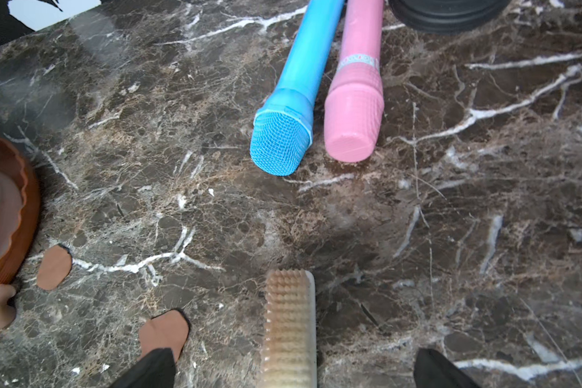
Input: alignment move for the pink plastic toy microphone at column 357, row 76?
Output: right: 0.048m and up: 0.093m
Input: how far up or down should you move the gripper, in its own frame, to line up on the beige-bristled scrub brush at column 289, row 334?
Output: down: 0.066m
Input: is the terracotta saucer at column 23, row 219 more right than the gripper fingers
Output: nope
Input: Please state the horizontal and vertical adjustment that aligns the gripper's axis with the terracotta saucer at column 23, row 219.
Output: left: 0.273m and down: 0.025m
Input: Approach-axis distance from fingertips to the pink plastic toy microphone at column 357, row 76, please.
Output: 0.143m
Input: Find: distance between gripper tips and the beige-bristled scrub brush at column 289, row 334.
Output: 0.093m
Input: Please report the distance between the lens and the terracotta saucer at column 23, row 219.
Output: 0.250m
